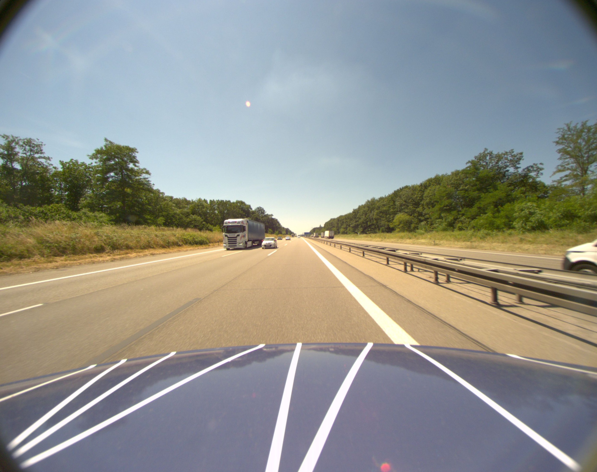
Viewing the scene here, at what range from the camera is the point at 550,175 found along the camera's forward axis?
32473mm

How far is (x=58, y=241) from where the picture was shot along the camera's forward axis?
566 inches

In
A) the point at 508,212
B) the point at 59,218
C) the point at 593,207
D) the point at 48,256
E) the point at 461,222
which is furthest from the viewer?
the point at 461,222

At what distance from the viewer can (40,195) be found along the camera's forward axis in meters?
40.7

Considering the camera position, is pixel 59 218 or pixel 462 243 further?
pixel 462 243

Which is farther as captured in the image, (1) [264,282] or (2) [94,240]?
(2) [94,240]

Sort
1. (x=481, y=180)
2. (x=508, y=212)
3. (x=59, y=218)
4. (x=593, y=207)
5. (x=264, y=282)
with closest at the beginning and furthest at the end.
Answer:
(x=264, y=282) < (x=593, y=207) < (x=59, y=218) < (x=508, y=212) < (x=481, y=180)

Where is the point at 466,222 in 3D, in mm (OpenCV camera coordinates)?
(32252, -2966, 40554)

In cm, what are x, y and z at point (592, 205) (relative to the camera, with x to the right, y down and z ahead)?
(2831, -312, 2023)

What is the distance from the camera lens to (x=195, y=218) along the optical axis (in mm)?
64991

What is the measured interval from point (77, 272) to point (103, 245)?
6883mm

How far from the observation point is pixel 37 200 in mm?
40362

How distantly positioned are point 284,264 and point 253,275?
308 centimetres

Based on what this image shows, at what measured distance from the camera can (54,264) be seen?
1279cm

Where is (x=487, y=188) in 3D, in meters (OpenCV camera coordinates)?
(41.82, -11.10, 46.82)

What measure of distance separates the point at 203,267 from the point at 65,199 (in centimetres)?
5316

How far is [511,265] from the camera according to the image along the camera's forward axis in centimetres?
1137

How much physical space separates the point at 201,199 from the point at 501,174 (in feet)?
270

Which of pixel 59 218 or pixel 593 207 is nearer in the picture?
pixel 593 207

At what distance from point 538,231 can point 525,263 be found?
18063 mm

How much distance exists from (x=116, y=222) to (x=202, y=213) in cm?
3993

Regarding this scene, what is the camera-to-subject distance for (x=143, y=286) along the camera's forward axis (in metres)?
7.45

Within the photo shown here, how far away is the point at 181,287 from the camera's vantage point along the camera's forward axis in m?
7.07
